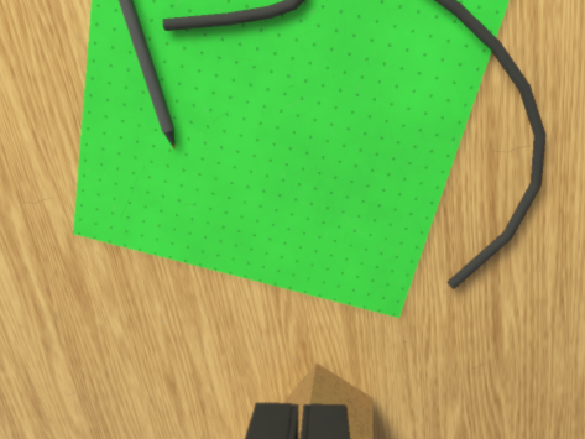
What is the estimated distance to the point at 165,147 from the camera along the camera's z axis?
37.6cm

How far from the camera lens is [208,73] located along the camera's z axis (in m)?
0.357

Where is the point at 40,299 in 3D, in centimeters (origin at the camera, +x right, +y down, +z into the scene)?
(-17.9, 5.7, 43.1)

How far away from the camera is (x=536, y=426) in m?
0.415

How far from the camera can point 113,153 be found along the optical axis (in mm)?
382

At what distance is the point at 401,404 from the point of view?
0.424m

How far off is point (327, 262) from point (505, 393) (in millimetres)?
162

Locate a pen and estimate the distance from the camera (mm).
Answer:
(140, 43), 348 mm

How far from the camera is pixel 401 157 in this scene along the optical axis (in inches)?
14.11

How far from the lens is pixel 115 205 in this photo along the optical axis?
39.5 centimetres

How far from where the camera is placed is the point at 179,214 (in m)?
0.391

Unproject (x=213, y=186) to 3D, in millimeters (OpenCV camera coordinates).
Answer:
(-50, -21, 381)

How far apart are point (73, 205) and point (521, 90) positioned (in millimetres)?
289
